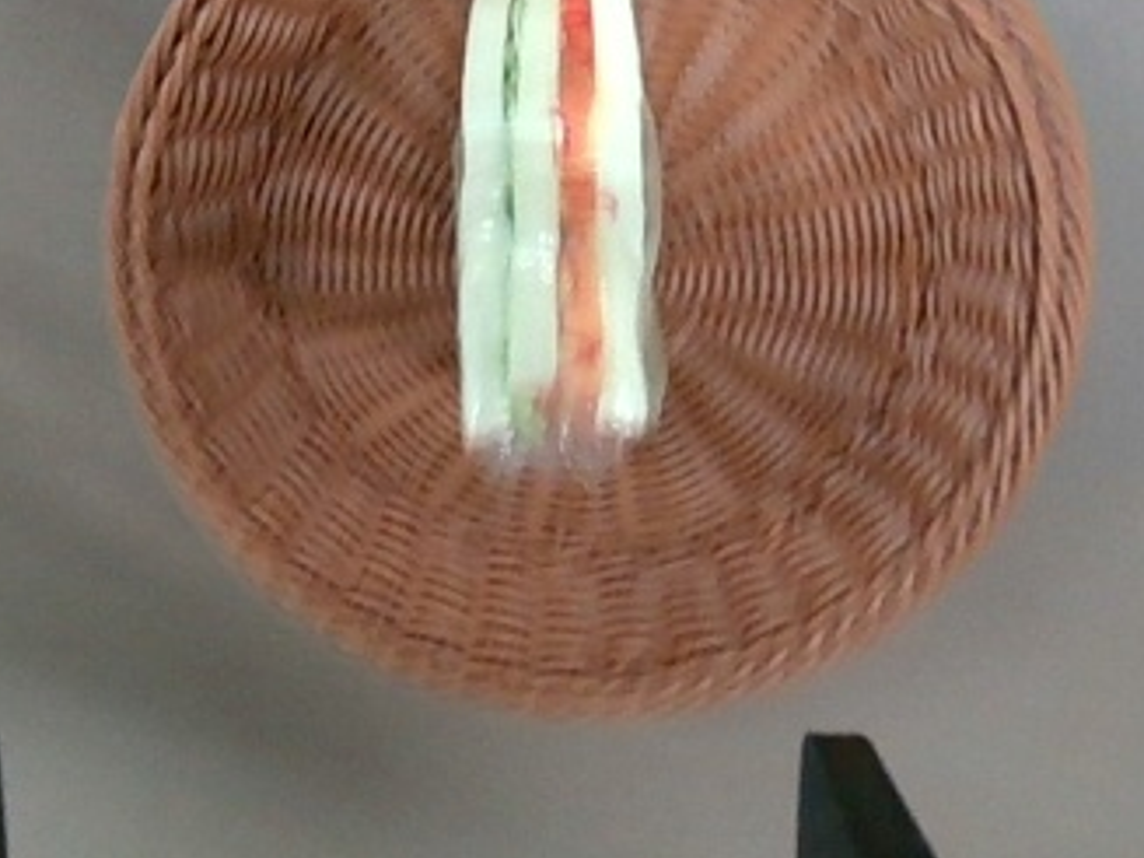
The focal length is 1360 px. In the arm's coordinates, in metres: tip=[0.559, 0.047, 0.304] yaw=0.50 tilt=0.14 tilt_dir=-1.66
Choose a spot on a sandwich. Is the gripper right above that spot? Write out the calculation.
Sandwich: pixel (558, 208)
Where the gripper would land: (520, 310)
Error right in the image ≈ 0.009 m
Error up in the image ≈ 0.023 m
Image right, in the arm's axes = (cos(yaw), sin(yaw)) = (cos(0.50), sin(0.50)) = (0.878, 0.479)
Image up, in the arm's axes = (-sin(yaw), cos(yaw)) = (-0.479, 0.878)
Move = error right × image right + error up × image up = 0.009 × (0.878, 0.479) + 0.023 × (-0.479, 0.878) = (-0.003, 0.025) m
New position = tip + move = (0.559, 0.047) + (-0.003, 0.025) = (0.556, 0.072) m
Length of the move = √((-0.003)² + 0.025²) = 0.025 m
Lined up (within 0.02 m)? 0.025 ≥ 0.02, so no
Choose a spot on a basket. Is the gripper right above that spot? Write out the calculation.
Basket: pixel (928, 337)
Where the gripper would land: (520, 310)
Error right in the image ≈ 0.126 m
Error up in the image ≈ -0.036 m
Image right, in the arm's axes = (cos(yaw), sin(yaw)) = (cos(0.50), sin(0.50)) = (0.878, 0.479)
Image up, in the arm's axes = (-sin(yaw), cos(yaw)) = (-0.479, 0.878)
Move = error right × image right + error up × image up = 0.126 × (0.878, 0.479) + (-0.036) × (-0.479, 0.878) = (0.128, 0.029) m
New position = tip + move = (0.559, 0.047) + (0.128, 0.029) = (0.687, 0.076) m
Length of the move = √(0.128² + 0.029²) = 0.131 m
Lined up (within 0.02 m)? 0.131 ≥ 0.02, so no
